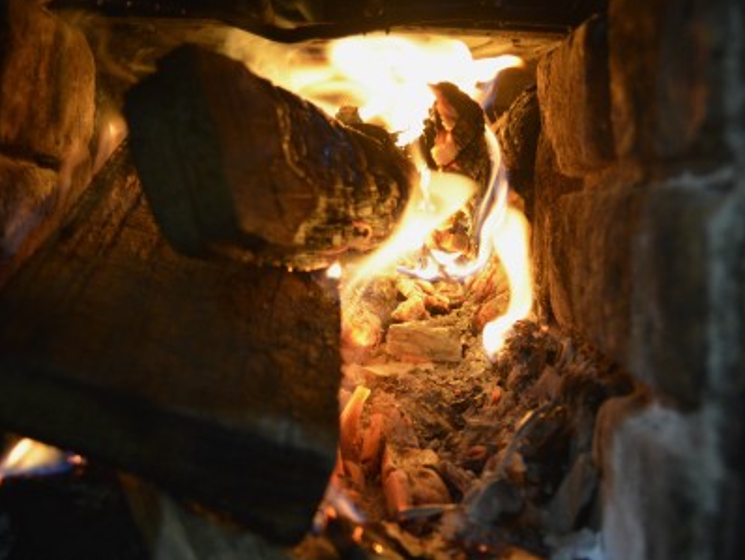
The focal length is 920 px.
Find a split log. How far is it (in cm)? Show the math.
Location: (165, 362)
Opposite edges: (4, 291), (334, 441)
Size in pixels = sqrt((334 - 4)**2 + (441 - 291)**2) = 362 px
Actual size ~ 13.3 cm
Distance from the camera = focal length * actual size / size in pixels = 920 * 13.3 / 362 = 33.8 cm
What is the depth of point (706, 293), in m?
0.27
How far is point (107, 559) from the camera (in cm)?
35.3
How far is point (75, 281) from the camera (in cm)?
37.0
